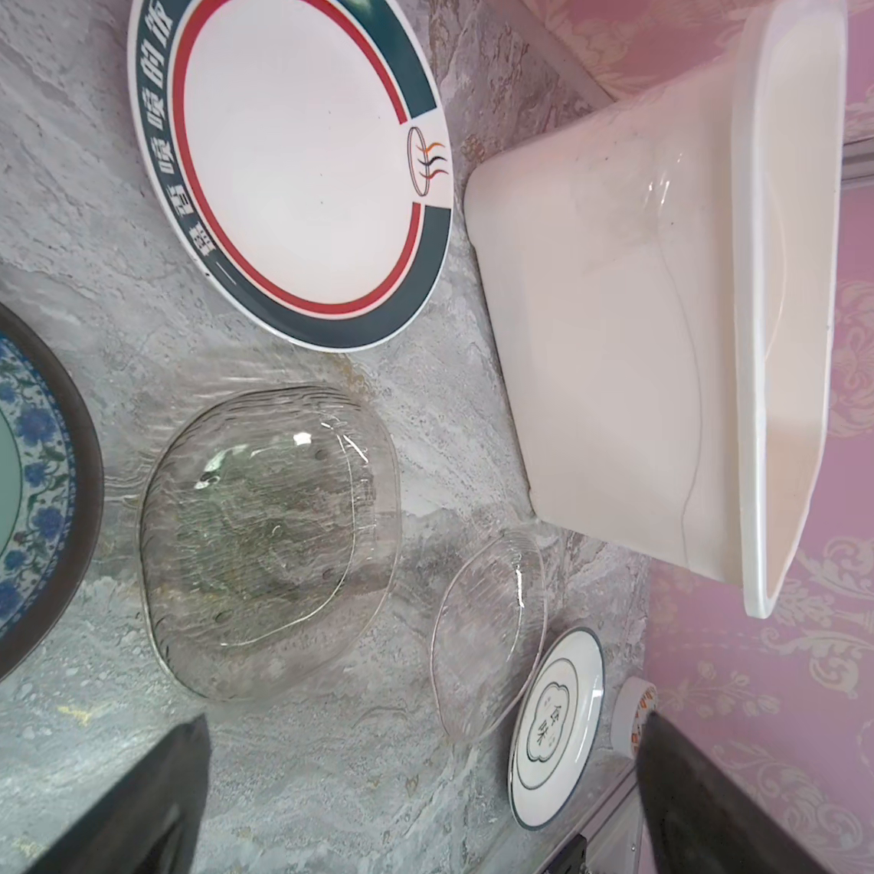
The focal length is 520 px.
A puck slides from the white plastic bin seen at (656,224) horizontally toward the right border of the image. Will it go over the image's central vertical line?
=> no
Using clock directions with 12 straight ahead, is the white blue-rimmed plate seen at (293,135) nearer 9 o'clock or 3 o'clock for someone in front of the camera facing it?
=> 3 o'clock
If this photo were rotated 180 degrees, which side would the white plastic bin seen at (656,224) be on, right or left?
=> left
